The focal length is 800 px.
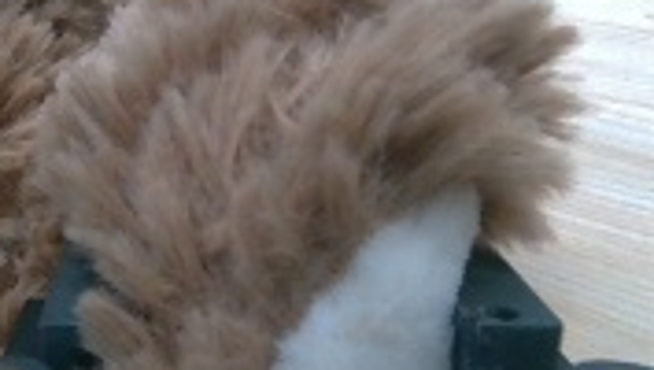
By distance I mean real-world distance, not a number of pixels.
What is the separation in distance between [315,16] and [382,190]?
0.063 feet

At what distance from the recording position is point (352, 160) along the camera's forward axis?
7.8cm

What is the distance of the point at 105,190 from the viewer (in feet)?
0.263

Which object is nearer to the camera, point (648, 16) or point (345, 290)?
point (345, 290)

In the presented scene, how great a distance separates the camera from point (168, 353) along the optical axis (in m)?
0.076

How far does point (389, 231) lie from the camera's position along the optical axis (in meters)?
0.080

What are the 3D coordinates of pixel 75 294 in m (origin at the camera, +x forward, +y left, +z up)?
(0.080, 0.026, -0.011)

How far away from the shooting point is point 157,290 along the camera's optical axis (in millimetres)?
77

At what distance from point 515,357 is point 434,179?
18mm

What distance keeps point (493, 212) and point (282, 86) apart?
27 mm

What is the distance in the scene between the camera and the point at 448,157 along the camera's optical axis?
82 mm

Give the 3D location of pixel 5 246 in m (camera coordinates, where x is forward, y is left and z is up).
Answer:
(0.101, 0.043, -0.008)

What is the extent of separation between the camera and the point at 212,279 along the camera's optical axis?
3.04 inches

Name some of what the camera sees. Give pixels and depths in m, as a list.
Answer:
- teddy paw [338,323]: 0.078 m

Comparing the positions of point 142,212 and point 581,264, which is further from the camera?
point 581,264

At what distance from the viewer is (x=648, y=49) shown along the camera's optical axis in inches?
10.32

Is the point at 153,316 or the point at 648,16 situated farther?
the point at 648,16

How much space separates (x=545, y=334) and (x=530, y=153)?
0.061 ft
